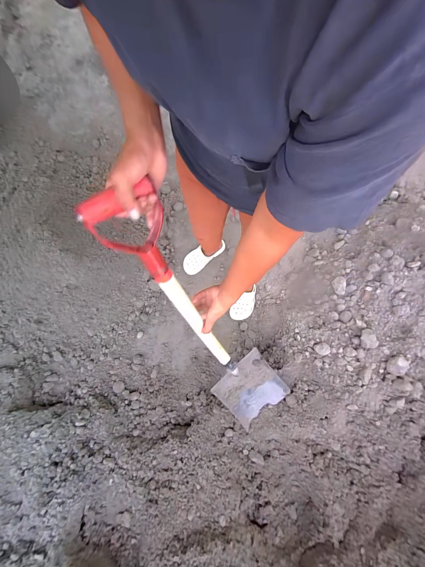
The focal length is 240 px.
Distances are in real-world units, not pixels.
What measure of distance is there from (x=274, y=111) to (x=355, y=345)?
106.1 cm

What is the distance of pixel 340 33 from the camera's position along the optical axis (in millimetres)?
126

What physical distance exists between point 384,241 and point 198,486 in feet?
4.37

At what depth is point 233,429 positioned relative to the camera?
1019mm

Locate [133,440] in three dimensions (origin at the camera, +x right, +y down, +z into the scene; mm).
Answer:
(-336, 667, 1032)

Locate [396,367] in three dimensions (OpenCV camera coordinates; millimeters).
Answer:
(696, 316, 916)

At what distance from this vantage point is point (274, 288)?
1237 mm

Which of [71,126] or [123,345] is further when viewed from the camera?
[71,126]

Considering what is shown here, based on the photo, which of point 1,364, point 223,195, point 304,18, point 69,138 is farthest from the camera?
point 69,138

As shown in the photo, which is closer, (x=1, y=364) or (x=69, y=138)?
(x=1, y=364)

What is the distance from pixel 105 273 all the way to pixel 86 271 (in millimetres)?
78

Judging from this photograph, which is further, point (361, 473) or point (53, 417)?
point (53, 417)

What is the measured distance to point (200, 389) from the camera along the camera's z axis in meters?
1.14

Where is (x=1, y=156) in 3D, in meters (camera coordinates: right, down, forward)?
(-1.367, -0.822, 1.573)

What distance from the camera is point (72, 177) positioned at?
52.97 inches

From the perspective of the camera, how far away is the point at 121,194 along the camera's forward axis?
0.33 meters

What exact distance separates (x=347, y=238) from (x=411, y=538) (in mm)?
1151

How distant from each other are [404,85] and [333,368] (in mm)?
1047

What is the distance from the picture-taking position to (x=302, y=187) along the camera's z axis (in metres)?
0.23

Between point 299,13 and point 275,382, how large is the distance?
1.06 m

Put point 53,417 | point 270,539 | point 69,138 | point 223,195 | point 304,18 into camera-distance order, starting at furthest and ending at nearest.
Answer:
1. point 69,138
2. point 53,417
3. point 270,539
4. point 223,195
5. point 304,18

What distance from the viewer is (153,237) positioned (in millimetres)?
415

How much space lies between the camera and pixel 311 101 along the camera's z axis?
0.533 ft
